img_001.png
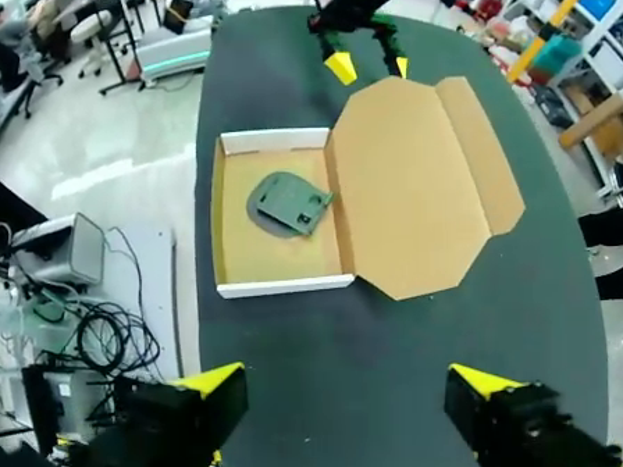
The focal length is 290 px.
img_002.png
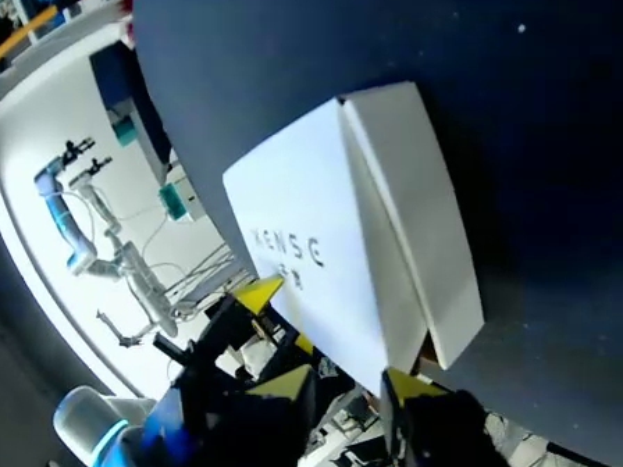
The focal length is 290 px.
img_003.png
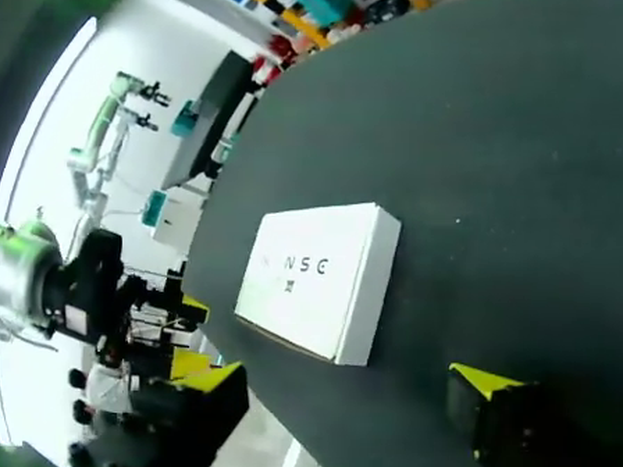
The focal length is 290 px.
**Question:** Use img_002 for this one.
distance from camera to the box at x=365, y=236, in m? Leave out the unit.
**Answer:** 0.106

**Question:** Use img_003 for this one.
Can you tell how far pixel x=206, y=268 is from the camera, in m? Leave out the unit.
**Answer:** 0.640

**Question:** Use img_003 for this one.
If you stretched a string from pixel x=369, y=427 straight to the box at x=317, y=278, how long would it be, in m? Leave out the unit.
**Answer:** 0.153

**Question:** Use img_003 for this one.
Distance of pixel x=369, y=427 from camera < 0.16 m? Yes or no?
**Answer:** No.

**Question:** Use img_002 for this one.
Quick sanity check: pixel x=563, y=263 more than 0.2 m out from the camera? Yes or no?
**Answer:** No.

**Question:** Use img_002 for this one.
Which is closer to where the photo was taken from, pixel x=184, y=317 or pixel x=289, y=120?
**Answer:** pixel x=289, y=120

